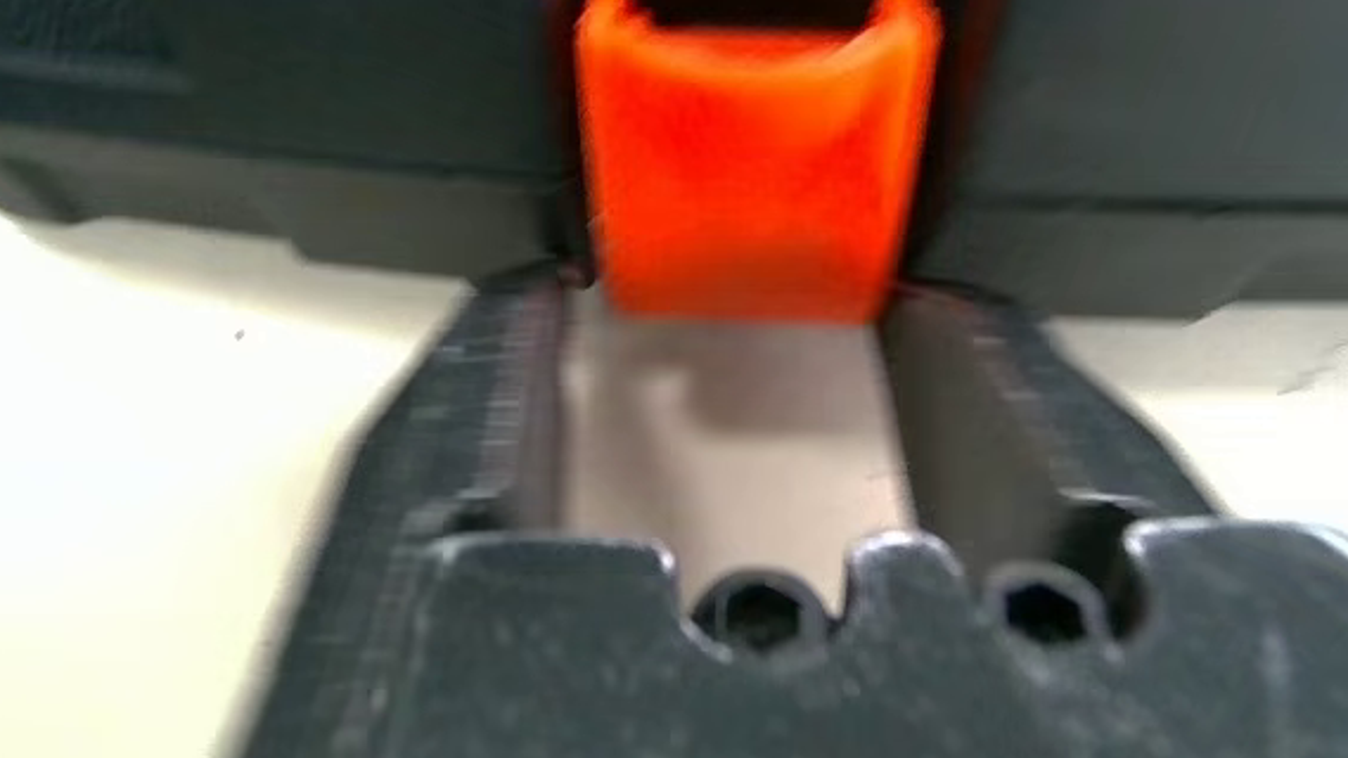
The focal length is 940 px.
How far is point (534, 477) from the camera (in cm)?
6.8
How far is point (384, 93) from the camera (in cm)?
8.4
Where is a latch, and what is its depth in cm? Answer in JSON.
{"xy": [756, 155], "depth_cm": 7.5}
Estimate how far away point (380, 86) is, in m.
0.08
